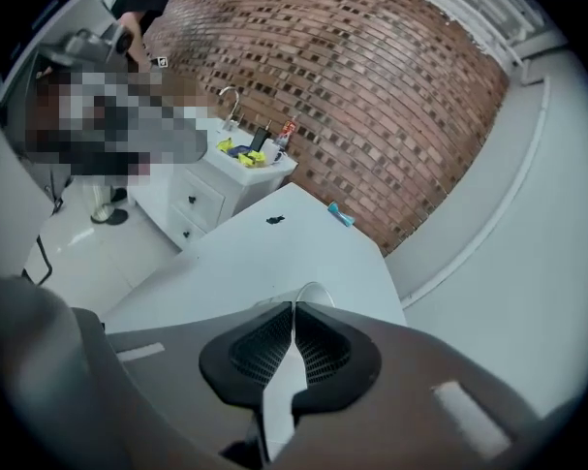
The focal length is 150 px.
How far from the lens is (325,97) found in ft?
1.964

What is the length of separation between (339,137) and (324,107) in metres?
0.188

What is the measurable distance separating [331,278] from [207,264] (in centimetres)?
26.9

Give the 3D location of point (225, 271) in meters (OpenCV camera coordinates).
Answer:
(-0.103, 0.056, 0.205)

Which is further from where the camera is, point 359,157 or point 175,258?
point 359,157

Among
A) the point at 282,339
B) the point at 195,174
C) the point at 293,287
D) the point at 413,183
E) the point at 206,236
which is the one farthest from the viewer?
the point at 413,183

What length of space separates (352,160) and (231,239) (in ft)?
2.541

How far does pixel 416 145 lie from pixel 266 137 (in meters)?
0.834

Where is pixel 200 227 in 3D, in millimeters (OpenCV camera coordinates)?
(-428, -34, 596)

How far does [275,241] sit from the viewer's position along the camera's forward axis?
1.061ft

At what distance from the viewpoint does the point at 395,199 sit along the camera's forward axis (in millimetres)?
753

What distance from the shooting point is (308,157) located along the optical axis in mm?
783

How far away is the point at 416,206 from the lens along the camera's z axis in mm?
731

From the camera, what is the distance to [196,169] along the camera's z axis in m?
0.464

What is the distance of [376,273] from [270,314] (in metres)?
0.533

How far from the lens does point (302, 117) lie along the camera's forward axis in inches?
26.85

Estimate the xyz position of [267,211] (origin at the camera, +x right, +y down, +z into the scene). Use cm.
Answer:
(-7.2, -6.4, 39.5)

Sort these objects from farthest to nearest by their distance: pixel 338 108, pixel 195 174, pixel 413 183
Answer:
pixel 413 183
pixel 338 108
pixel 195 174

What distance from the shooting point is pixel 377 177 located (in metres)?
0.731

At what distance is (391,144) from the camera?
62.6 centimetres

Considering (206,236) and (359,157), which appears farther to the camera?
(359,157)

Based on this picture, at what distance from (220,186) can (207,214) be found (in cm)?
15.1
